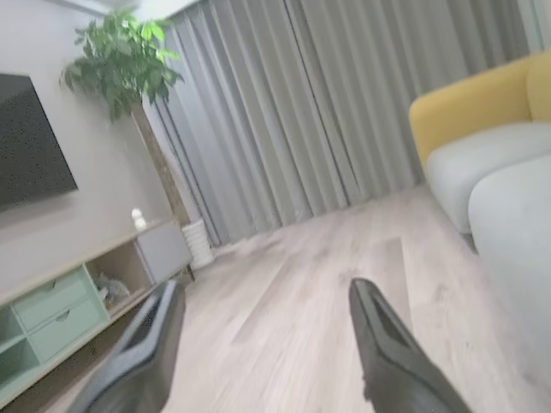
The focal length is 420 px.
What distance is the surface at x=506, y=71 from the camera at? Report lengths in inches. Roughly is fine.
Depth: 98 in.

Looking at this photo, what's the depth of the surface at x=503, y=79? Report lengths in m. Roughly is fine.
Somewhere near 2.45 m.

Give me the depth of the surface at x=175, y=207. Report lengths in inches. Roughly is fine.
That's 131 in.

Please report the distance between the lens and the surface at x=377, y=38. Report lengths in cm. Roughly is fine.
Close to 339 cm.

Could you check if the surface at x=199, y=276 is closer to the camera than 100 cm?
no

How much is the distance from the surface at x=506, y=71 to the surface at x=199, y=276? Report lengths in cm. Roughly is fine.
About 231 cm.

